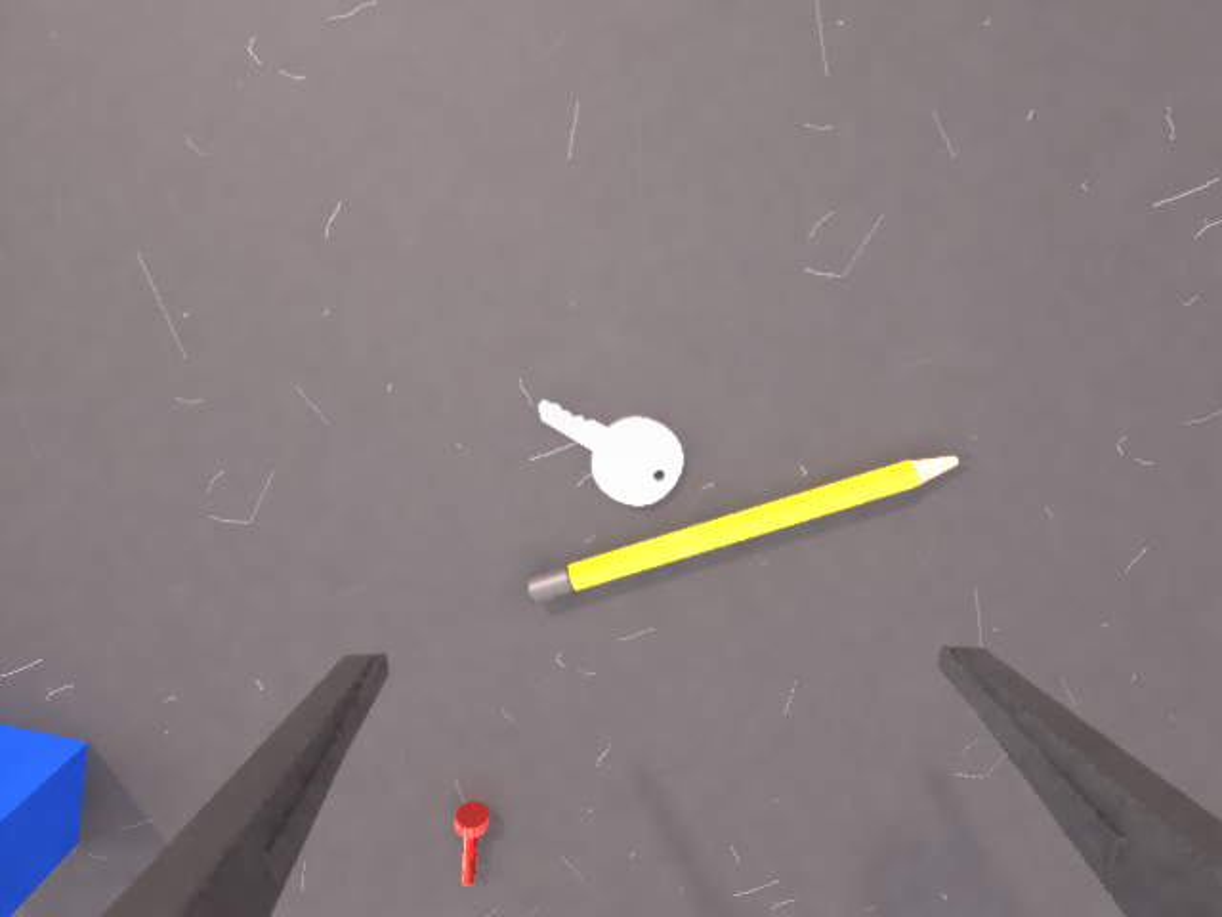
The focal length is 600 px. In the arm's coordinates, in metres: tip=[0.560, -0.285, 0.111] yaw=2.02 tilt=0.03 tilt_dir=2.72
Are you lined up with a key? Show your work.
Key: pixel (623, 453)
Going straight down, the gripper lands at: (629, 488)
Gap right in the picture ≈ -0.002 m
Gap up in the picture ≈ 0.012 m
Picture right, in the arm's axes = (cos(yaw), sin(yaw)) = (cos(2.02), sin(2.02)) = (-0.434, 0.901)
Picture up, in the arm's axes = (-sin(yaw), cos(yaw)) = (-0.901, -0.434)
Move = gap right × picture right + gap up × picture up = -0.002 × (-0.434, 0.901) + 0.012 × (-0.901, -0.434) = (-0.010, -0.007) m
Goal = tip + move = (0.560, -0.285) + (-0.010, -0.007) = (0.550, -0.292) m
Length of the move = √((-0.010)² + (-0.007)²) = 0.012 m
Lined up (within 0.02 m)? 0.012 < 0.02, so yes
